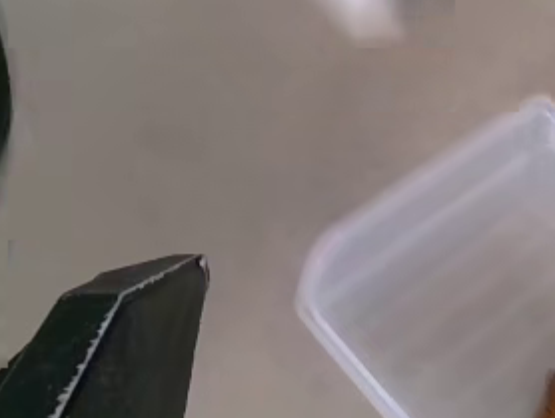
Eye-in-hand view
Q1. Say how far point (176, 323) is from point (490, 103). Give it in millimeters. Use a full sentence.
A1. The real-world distance between point (176, 323) and point (490, 103) is approximately 237 mm.

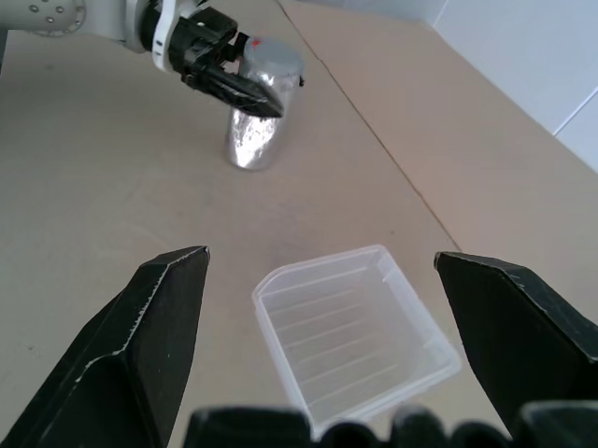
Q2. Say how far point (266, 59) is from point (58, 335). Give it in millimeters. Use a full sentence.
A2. The real-world distance between point (266, 59) and point (58, 335) is approximately 242 mm.

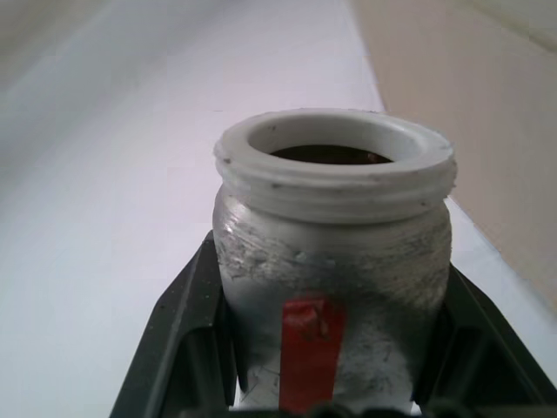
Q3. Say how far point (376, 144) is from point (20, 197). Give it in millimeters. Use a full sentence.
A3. The real-world distance between point (376, 144) and point (20, 197) is approximately 943 mm.

